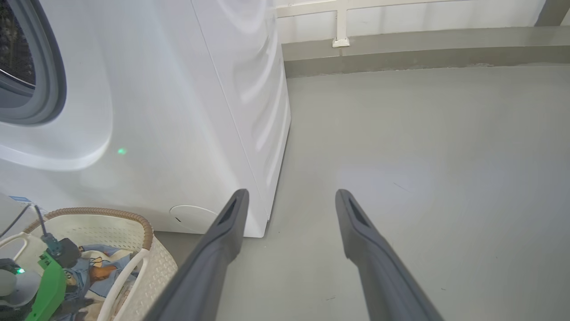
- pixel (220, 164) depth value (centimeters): 26
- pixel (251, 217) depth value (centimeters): 34
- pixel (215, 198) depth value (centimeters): 31
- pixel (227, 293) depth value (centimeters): 36
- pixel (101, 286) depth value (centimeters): 36
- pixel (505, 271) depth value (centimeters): 32
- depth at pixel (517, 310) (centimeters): 28
